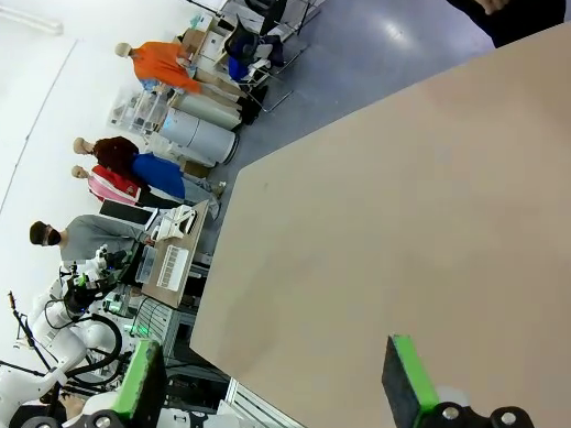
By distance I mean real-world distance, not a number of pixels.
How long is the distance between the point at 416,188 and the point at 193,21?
4227 mm

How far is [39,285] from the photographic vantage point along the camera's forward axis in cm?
346.3

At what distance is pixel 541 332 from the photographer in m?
0.330

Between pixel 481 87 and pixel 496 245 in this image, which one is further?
pixel 481 87

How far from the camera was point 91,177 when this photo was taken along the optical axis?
3.495 meters

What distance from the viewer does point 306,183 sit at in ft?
2.882

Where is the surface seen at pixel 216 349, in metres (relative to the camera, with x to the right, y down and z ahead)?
(-0.177, 0.349, 0.976)

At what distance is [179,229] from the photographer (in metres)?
2.259

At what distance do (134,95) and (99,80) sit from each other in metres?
0.449

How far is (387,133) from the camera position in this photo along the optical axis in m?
0.676

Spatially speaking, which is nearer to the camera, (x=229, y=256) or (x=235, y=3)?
(x=229, y=256)

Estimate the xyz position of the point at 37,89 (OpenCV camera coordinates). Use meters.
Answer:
(-2.669, -1.412, 3.615)

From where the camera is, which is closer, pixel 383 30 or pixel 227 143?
pixel 383 30

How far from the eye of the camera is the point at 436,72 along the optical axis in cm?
193.0

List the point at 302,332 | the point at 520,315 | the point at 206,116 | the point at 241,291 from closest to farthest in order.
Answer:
1. the point at 520,315
2. the point at 302,332
3. the point at 241,291
4. the point at 206,116

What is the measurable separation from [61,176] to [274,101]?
2.353 m

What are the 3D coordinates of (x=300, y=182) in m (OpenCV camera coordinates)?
(0.035, -0.072, 0.899)

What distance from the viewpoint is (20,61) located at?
3.518 m

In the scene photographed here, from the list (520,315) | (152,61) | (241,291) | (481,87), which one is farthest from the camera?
(152,61)

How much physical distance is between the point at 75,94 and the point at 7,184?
1235 millimetres

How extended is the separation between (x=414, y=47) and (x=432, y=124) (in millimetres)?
1888

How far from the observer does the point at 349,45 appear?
2911 mm

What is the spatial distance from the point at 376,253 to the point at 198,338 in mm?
718
